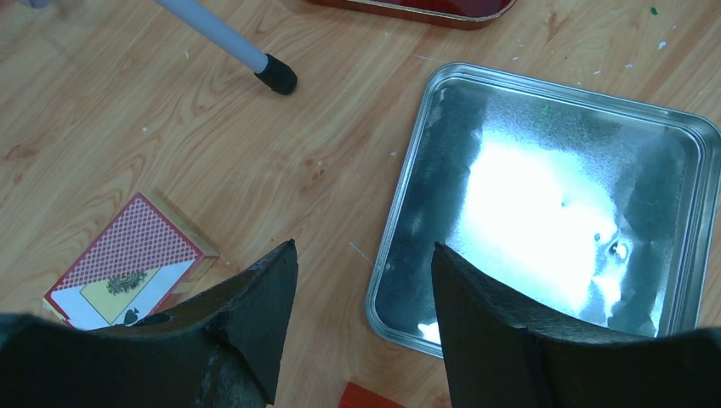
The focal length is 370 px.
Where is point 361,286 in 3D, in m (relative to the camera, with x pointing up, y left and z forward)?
(-0.051, 0.004, 0.239)

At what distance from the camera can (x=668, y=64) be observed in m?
0.24

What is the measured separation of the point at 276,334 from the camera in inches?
4.51

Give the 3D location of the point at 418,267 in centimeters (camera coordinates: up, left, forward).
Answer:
(-3.8, -3.3, 23.5)

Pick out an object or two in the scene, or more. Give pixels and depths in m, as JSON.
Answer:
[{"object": "metal tray", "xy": [553, 212], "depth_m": 0.233}, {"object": "card pack", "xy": [119, 276], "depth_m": 0.232}]

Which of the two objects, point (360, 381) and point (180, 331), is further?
point (360, 381)

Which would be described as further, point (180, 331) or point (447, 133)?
point (447, 133)

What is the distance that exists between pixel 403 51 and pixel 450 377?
218mm

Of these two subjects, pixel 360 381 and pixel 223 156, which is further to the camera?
pixel 223 156

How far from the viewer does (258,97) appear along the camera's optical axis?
26.4cm

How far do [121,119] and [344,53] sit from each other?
173 millimetres

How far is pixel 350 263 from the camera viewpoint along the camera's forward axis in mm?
241

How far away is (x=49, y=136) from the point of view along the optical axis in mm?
273

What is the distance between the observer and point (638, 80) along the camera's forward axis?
24.3 cm

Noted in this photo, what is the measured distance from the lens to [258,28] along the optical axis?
0.27m

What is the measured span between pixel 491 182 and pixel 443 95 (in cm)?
6.7

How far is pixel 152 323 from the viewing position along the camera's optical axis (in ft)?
0.23

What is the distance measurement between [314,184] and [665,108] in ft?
0.76
